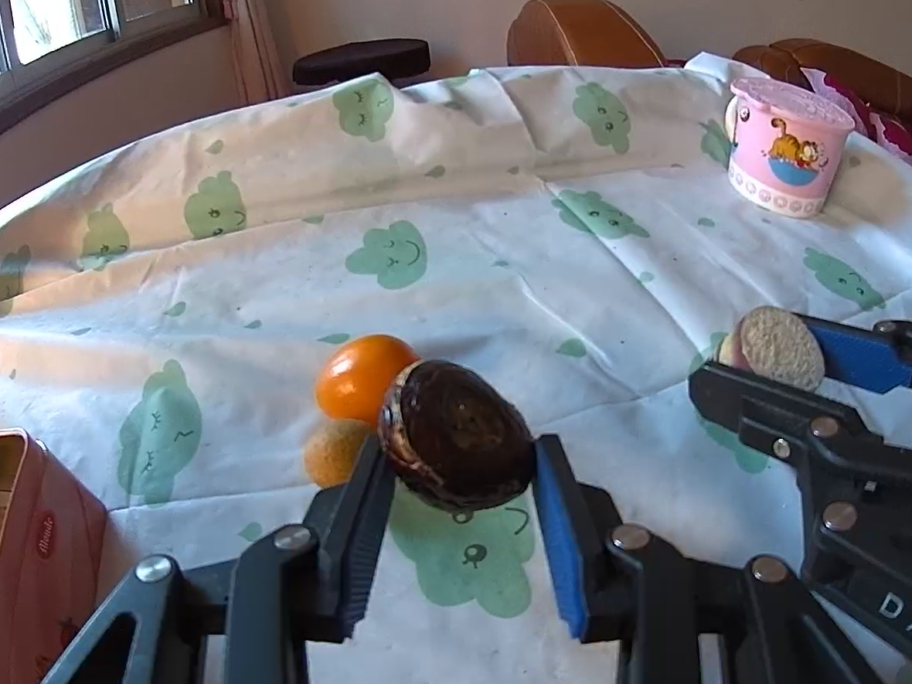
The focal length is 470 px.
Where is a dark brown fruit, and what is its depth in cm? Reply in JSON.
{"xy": [460, 447], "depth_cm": 10.6}
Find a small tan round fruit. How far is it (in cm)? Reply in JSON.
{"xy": [331, 450], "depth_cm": 13.8}
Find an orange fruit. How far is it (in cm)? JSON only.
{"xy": [352, 384], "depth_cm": 15.5}
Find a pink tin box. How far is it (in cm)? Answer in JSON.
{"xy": [786, 136], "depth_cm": 24.7}
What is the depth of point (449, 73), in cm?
215.4
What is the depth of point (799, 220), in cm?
27.9
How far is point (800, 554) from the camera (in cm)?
11.5
